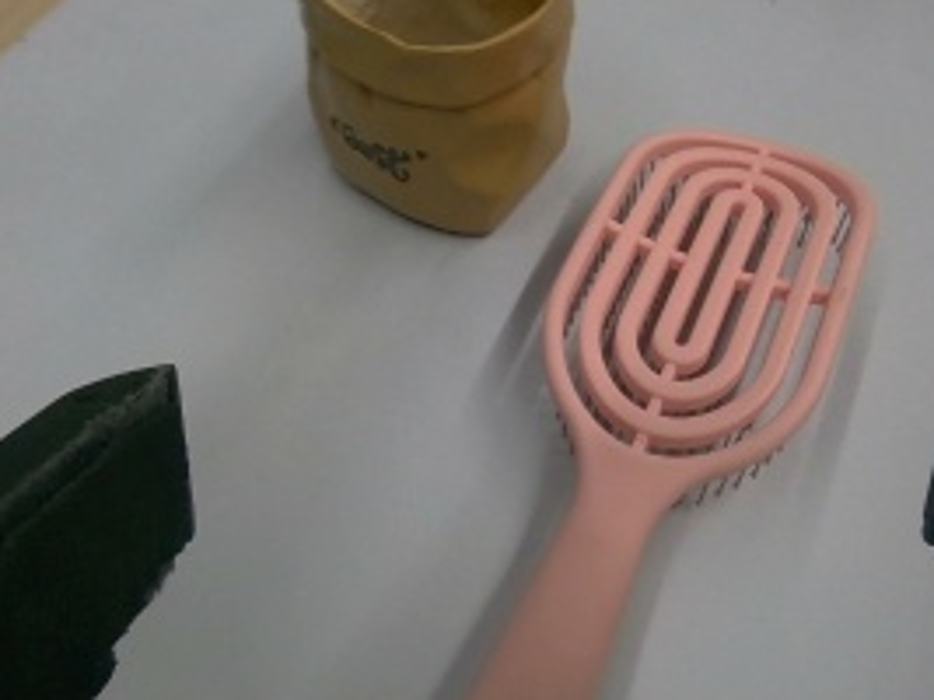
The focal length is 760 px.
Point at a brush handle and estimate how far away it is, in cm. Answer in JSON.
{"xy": [533, 698], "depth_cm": 15.7}
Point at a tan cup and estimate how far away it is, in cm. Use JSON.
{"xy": [442, 117], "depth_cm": 20.8}
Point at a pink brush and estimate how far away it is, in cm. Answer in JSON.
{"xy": [704, 292], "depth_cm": 21.0}
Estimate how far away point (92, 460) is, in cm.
6.9
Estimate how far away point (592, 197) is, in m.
0.263
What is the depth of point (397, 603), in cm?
19.9
